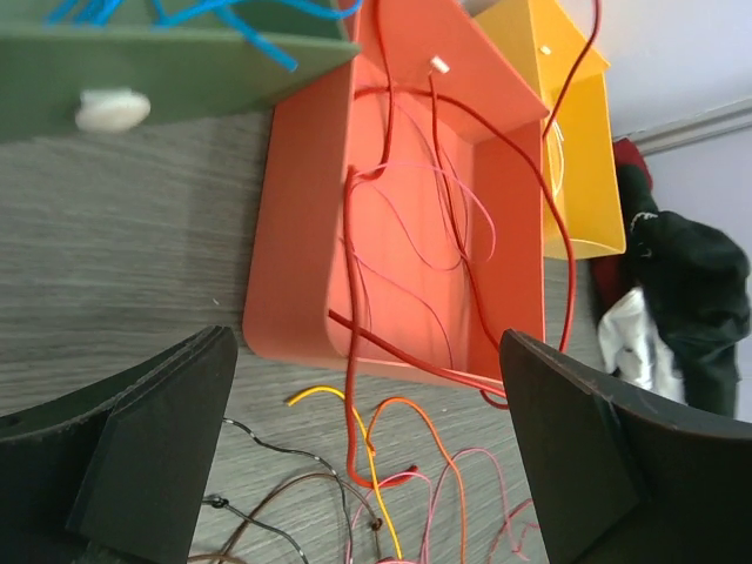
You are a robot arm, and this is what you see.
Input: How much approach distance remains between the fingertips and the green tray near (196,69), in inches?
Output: 2.3 in
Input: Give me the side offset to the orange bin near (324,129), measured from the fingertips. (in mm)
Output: 17 mm to the left
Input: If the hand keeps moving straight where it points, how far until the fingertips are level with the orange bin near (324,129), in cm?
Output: 8.7 cm
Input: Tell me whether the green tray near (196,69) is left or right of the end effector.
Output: Left
